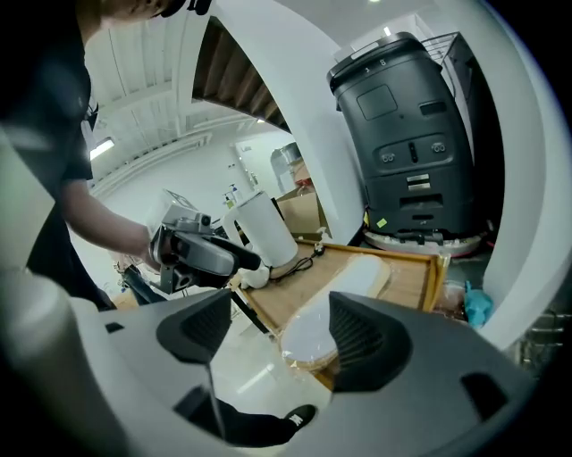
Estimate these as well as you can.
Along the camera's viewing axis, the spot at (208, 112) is 1.92 meters out.
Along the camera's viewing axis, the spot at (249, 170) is 3.22 meters out.
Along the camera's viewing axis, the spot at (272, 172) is 3.49 meters out.
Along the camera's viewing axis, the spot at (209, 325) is 0.06 meters out.
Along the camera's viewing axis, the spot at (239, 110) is 1.78 meters out.
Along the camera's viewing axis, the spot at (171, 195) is 0.17 meters out.
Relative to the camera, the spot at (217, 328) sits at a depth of 0.07 meters.
